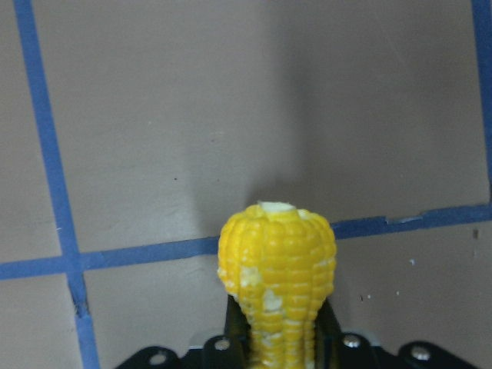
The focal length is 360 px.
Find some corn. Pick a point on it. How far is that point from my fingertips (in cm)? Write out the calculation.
Where the fingertips would meet: pixel (275, 313), depth ≈ 16.0 cm
Corn: pixel (277, 247), depth ≈ 13.3 cm
Ahead = object depth - fingertip depth = 13.3 - 16.0 = -2.7 cm
Right of the fingertips ≈ -0.1 cm
Down from the fingertips ≈ -3.4 cm
Straight-line distance = √(ahead² + right² + down²) = √((-2.7)² + (-0.1)² + (-3.4)²) = 4.3 cm
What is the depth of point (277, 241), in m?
0.13
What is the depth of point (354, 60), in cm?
18.7
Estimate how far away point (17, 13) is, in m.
0.19
